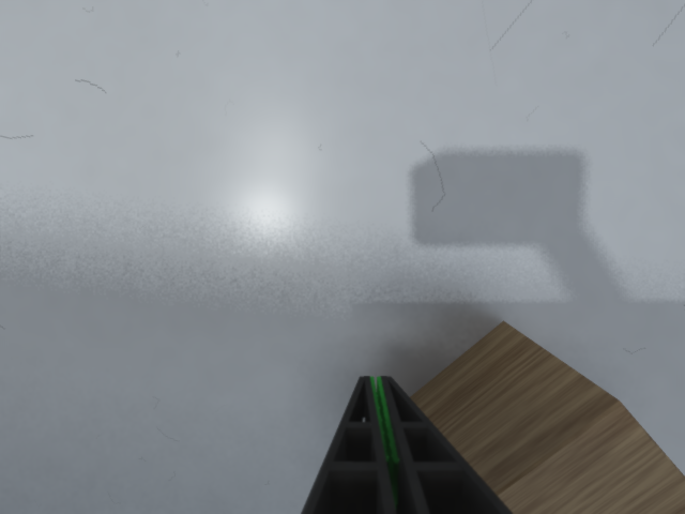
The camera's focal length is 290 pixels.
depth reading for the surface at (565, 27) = 0.128 m
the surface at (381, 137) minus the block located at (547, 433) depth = 0.043 m
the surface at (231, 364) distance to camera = 0.154 m
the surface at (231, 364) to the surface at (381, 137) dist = 0.138 m
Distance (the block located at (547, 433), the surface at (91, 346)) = 0.207 m
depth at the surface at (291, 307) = 0.149 m
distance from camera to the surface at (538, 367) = 0.113 m
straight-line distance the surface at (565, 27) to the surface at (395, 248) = 0.122 m
